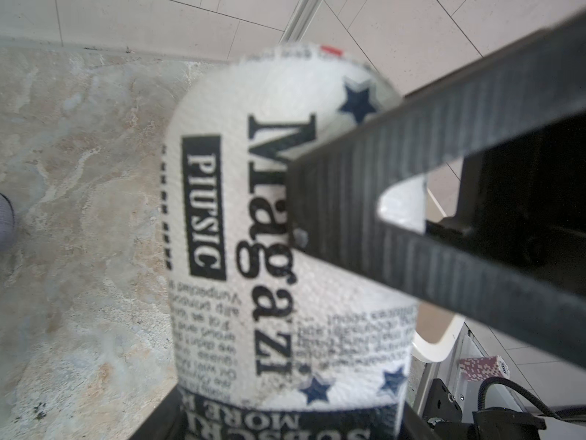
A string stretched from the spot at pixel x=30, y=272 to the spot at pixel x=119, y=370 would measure 11.7 cm.
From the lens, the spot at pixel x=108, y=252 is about 25.4 cm away.
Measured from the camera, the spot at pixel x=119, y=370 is 21.5 cm away.
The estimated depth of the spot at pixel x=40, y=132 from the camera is 27.2 cm.
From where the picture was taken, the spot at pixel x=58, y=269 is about 22.4 cm away.
